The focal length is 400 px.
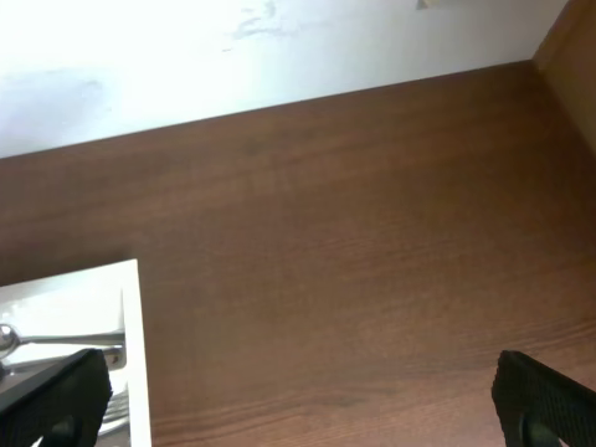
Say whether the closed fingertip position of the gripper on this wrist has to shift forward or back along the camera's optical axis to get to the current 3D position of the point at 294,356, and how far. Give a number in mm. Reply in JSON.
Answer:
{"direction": "forward", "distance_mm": 354}

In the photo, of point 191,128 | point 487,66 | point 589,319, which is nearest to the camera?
point 589,319

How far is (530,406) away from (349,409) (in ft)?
1.25

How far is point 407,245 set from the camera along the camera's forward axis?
506 millimetres

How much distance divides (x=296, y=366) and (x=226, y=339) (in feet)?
0.28

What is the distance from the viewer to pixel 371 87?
619 mm

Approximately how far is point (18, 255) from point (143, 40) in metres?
0.31

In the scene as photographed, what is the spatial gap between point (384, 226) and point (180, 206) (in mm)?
267

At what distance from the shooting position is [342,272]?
0.49 m

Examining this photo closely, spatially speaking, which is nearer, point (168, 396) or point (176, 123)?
point (168, 396)

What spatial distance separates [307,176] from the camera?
21.67 inches

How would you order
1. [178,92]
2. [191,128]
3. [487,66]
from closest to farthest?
[178,92]
[191,128]
[487,66]

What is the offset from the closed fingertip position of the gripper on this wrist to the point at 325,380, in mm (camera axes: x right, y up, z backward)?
(31, -136, -343)

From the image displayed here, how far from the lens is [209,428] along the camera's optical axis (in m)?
0.42

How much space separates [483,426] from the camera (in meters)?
0.42

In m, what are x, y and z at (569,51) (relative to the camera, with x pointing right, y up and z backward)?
(0.395, 0.250, -0.581)

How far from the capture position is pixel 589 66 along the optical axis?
0.55m

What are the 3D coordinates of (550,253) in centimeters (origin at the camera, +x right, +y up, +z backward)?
(31.5, -3.8, -50.0)

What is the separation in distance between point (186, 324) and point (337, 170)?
27.7 centimetres

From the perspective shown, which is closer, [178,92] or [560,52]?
[178,92]

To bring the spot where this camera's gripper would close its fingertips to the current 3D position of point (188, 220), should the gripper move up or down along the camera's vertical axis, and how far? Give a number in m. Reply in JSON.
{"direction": "up", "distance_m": 0.038}

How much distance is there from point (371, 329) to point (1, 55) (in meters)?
0.51

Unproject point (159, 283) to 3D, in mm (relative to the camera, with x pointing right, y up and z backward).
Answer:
(-167, -73, -487)

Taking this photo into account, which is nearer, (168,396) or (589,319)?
(168,396)

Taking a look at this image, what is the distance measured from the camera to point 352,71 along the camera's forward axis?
578 mm

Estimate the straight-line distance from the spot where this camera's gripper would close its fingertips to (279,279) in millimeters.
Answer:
394

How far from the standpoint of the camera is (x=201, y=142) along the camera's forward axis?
577mm
